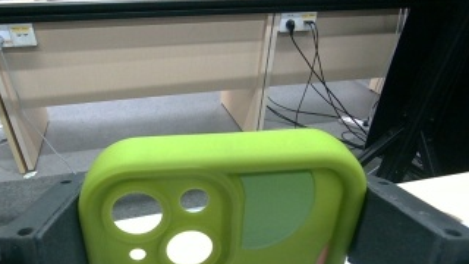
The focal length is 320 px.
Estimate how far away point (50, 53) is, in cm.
129.9
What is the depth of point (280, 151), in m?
0.08
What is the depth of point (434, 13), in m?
1.05
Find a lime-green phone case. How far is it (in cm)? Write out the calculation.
Location: (222, 241)
Edges: (84, 236), (352, 236)
Apparent size = 352 − 84 = 268 px
Real size ≈ 7.4 cm
Distance from the camera = focal length × real size ÷ apparent size = 320 × 7.4 ÷ 268 = 8.8 cm
